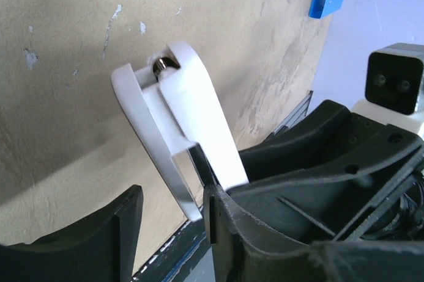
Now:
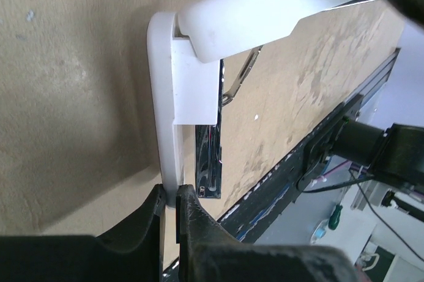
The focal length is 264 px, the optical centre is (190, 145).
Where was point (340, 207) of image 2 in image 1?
hidden
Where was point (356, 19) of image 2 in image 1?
[279, 70]
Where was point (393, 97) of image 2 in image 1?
hidden
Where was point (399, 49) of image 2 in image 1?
[312, 91]
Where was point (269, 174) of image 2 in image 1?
hidden
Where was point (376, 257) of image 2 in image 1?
hidden
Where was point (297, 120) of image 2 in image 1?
[239, 146]
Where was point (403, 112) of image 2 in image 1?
hidden
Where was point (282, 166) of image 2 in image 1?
hidden
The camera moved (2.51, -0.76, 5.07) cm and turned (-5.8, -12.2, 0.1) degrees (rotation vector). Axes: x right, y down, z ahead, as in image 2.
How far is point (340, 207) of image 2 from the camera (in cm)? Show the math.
Same point in image 1: hidden, so can't triangulate
Depth by eye ~ 82.1 cm
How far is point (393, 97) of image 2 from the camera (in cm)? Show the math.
Same point in image 1: hidden, so can't triangulate
Depth by eye ~ 60.8 cm
